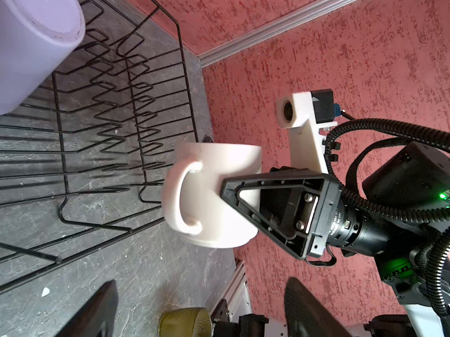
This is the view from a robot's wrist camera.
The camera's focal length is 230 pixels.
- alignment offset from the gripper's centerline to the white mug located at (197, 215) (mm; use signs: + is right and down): (-1, 26)
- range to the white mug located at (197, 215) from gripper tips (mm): 84
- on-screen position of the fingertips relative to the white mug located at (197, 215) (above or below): below
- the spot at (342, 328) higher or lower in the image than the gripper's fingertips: lower
